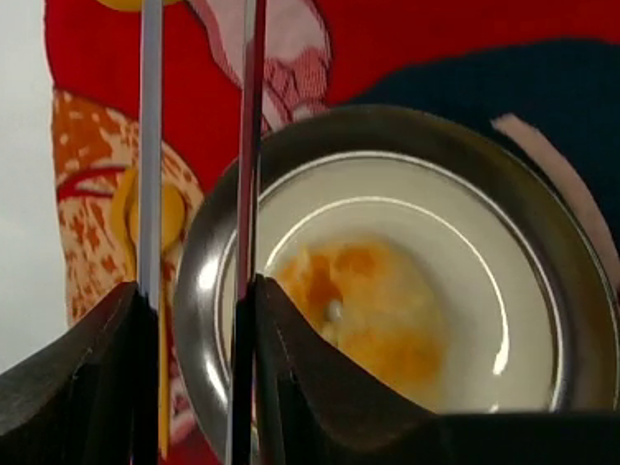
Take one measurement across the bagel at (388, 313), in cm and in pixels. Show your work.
Actual span: about 8.5 cm
Endpoints: (304, 249), (444, 356)
Span in pixels = sqrt((444 - 304)^2 + (356 - 249)^2) = 176 px
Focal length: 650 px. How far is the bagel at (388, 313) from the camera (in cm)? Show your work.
Distance from the camera = focal length * actual span / span in pixels = 650 * 8.5 / 176 = 31.4 cm
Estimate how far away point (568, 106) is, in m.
0.278
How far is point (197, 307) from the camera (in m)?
0.368
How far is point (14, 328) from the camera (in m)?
0.507
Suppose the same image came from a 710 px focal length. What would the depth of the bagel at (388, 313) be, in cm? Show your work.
Distance from the camera = focal length * actual span / span in pixels = 710 * 8.5 / 176 = 34.3 cm
